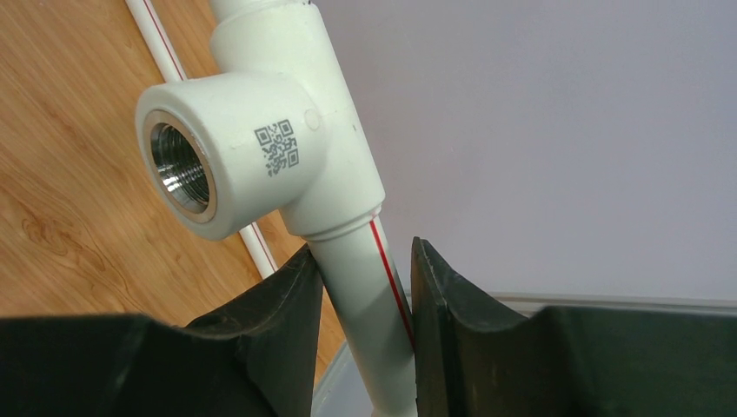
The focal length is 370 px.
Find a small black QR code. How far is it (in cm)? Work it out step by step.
Position in the image: (277, 141)
Endpoints: (271, 124), (285, 167)
Size in pixels = √((285 − 271)² + (167 − 124)²) = 45 px
Real size ≈ 1.1 cm
Depth = focal length × real size / size in pixels = 370 × 1.1 / 45 = 9.0 cm
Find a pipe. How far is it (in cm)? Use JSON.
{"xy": [259, 255], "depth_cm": 52.4}
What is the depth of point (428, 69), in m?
0.473
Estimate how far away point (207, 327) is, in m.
0.068
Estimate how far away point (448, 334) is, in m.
0.068
